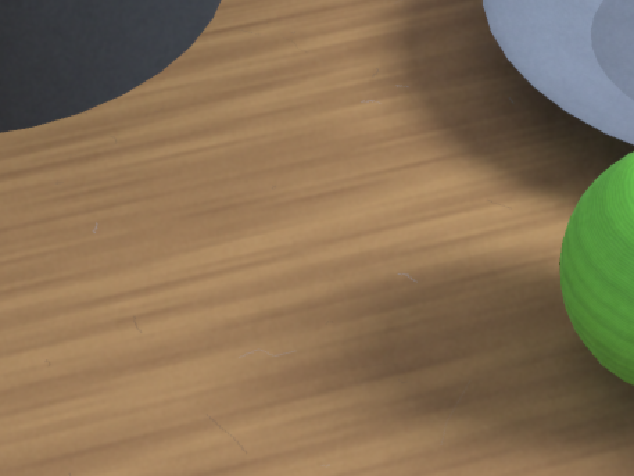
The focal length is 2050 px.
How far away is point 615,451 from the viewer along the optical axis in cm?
47.9

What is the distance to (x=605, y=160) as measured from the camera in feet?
1.818

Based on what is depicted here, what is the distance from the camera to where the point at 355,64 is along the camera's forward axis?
58.2 centimetres

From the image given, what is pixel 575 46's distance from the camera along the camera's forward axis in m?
0.578

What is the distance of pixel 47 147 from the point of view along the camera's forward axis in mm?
552
